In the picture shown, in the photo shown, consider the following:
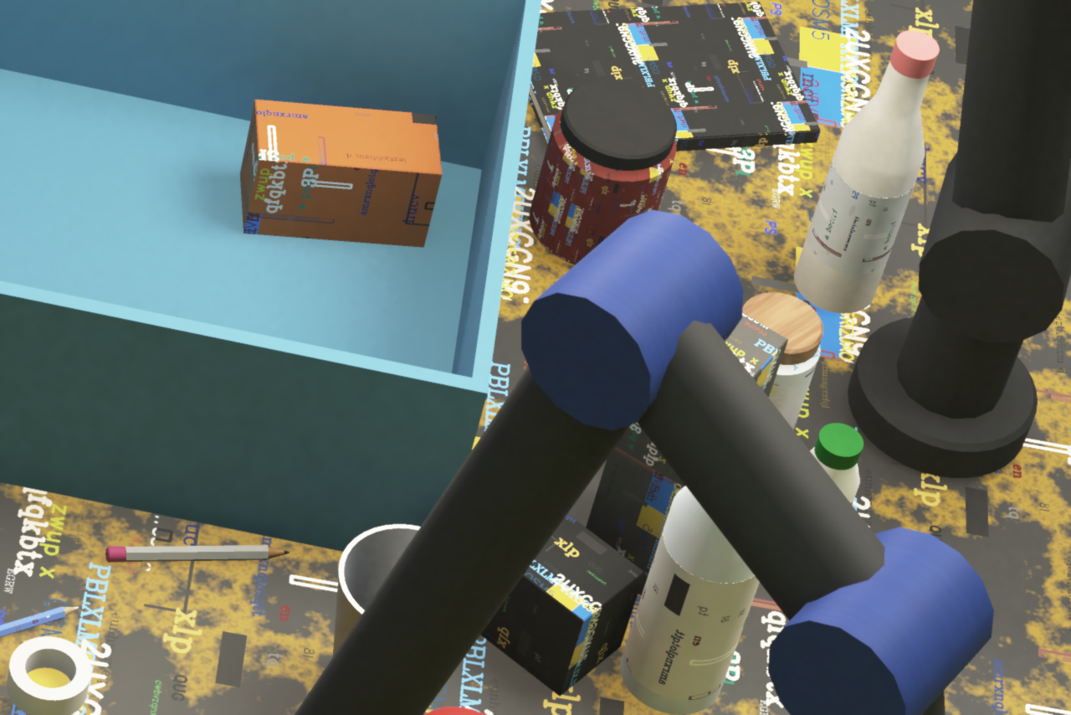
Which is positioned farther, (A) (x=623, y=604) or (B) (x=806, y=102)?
(B) (x=806, y=102)

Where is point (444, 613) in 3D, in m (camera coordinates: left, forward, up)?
(0.048, 2.213, -0.135)

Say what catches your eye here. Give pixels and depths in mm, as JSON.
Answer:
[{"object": "pencil", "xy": [192, 553], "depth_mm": 2709}]

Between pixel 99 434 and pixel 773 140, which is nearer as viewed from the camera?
pixel 99 434

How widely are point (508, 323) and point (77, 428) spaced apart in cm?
36.9

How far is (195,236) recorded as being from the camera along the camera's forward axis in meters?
2.921

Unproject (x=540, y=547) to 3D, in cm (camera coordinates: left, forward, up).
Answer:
(-0.2, 217.9, -9.8)

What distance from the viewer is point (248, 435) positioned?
2.679m

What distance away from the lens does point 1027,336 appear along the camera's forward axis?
280.8 centimetres

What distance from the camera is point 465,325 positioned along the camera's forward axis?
282.9cm

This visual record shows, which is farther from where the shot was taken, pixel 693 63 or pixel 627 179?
pixel 693 63

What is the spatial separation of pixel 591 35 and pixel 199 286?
1.370 ft

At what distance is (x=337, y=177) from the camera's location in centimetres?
290.0

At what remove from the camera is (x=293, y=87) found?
298.8cm

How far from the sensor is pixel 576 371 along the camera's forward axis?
6.674ft

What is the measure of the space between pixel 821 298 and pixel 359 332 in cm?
34.3

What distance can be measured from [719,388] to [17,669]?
0.736m

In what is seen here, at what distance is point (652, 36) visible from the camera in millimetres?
3152
